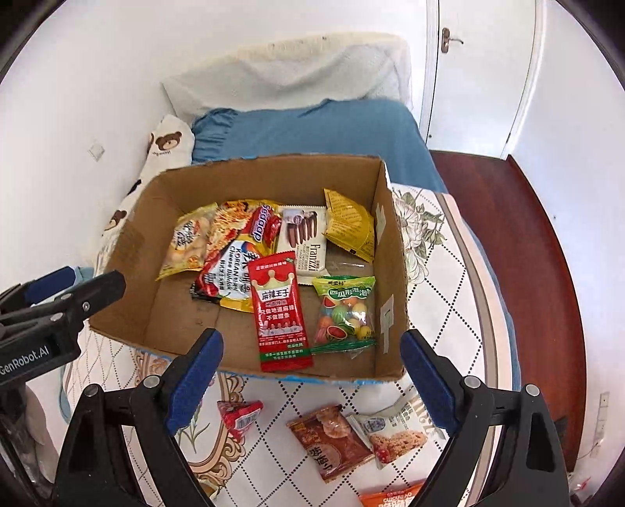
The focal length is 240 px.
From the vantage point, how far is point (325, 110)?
3.791ft

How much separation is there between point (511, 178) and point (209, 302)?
216.1cm

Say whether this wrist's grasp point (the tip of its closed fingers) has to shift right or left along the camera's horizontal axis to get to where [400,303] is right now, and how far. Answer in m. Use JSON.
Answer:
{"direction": "right", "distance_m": 0.074}

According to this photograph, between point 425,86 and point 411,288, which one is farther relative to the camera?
point 425,86

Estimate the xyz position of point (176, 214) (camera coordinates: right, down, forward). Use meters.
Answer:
(-0.233, -0.086, 0.363)

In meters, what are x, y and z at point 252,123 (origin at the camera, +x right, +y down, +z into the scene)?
(-0.342, -0.812, 1.199)

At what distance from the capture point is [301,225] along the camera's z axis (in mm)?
319

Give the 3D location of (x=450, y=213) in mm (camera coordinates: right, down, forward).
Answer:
(239, -88, 363)

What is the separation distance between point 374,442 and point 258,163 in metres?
0.366

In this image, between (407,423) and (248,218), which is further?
(248,218)

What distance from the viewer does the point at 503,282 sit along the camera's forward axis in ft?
3.377

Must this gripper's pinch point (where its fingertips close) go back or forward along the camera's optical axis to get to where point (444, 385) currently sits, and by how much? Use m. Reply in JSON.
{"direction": "back", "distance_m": 0.061}

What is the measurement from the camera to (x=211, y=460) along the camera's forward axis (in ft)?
0.743

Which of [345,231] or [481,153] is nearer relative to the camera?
[345,231]

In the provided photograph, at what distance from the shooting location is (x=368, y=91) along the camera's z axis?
113.6cm

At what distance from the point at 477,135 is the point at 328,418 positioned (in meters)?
2.047

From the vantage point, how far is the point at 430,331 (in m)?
0.261

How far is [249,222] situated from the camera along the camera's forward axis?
32.5 centimetres

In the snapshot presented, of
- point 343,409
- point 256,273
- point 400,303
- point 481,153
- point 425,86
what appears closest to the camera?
point 400,303

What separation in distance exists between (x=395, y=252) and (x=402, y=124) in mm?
1108

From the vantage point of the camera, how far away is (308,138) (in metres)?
1.051

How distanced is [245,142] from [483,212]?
1481 millimetres

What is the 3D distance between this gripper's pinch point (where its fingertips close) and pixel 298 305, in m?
0.144

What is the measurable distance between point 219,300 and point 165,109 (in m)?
1.649

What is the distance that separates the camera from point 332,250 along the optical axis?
0.329 m

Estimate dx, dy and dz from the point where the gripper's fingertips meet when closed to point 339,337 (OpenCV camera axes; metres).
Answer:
(0.028, 0.041, 0.121)

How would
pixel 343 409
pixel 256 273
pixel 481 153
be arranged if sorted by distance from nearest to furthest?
pixel 343 409 → pixel 256 273 → pixel 481 153
